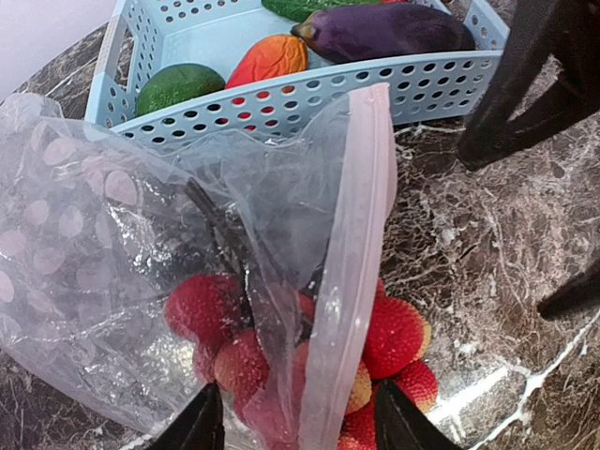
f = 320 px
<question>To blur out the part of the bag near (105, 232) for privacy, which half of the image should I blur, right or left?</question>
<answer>Left</answer>
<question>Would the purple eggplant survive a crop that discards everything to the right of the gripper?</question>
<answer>No</answer>
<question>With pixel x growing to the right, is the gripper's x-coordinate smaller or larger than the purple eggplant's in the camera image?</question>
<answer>Smaller</answer>
